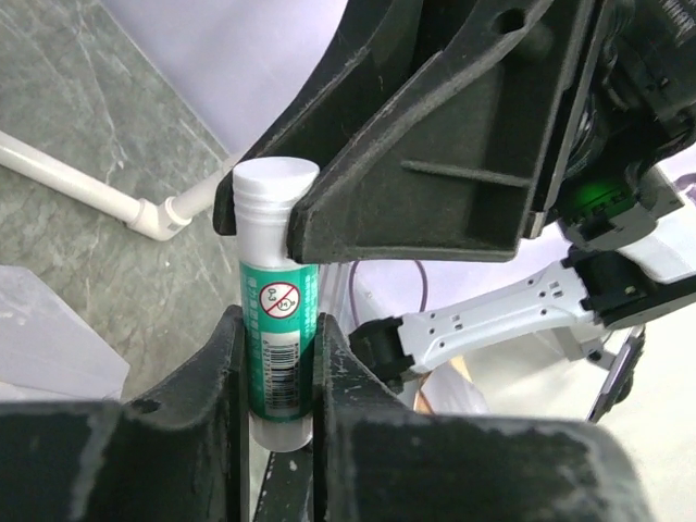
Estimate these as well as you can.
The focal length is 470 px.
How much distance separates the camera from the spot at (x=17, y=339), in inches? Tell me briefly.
The camera sees the spot at (x=17, y=339) at a depth of 12.9in.
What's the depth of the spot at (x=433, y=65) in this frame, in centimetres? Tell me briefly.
Looking through the camera, the spot at (x=433, y=65) is about 11.9cm away.
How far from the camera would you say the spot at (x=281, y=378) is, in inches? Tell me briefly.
The camera is separated from the spot at (x=281, y=378) by 3.5in.
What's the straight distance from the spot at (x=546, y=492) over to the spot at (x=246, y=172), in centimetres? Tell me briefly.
The Euclidean distance from the spot at (x=546, y=492) to the spot at (x=246, y=172) measures 8.5cm.
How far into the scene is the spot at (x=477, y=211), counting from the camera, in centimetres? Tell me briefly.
The z-distance from the camera to the spot at (x=477, y=211) is 14.5cm.
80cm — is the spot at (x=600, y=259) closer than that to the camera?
yes
